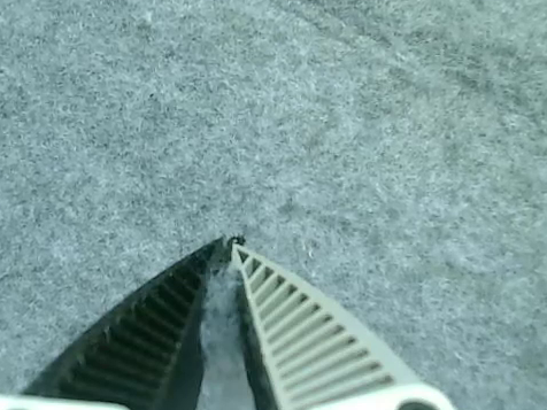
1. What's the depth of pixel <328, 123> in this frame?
about 6.8 inches
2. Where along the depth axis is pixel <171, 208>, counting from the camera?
about 6.7 inches
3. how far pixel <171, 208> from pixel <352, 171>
about 2.4 inches
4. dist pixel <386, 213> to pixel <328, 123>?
about 1.4 inches
